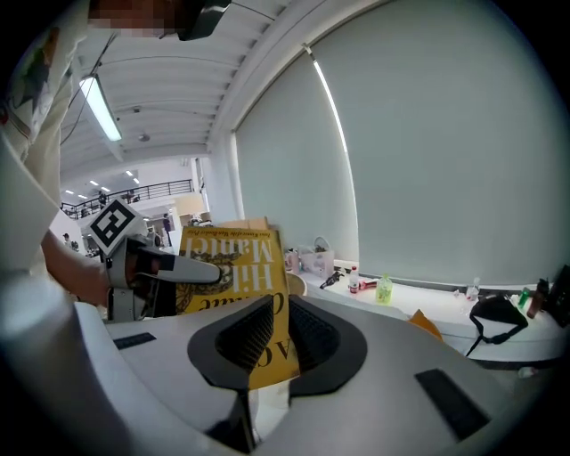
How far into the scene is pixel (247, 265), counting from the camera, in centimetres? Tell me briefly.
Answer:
The estimated depth of pixel (247, 265) from the camera is 18.9 cm.
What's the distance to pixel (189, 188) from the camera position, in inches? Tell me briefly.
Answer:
Pixel (189, 188) has a depth from the camera of 226.0 in.
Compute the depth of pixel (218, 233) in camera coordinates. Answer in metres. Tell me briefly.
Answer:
The distance between the lens and pixel (218, 233) is 0.195 m.
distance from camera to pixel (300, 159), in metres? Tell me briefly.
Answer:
From the lens, pixel (300, 159) is about 1.171 m away.
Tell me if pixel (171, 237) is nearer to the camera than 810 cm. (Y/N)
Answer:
Y.
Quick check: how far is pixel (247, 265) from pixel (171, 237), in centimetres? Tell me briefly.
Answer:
The distance from pixel (247, 265) to pixel (171, 237) is 548.9 cm.
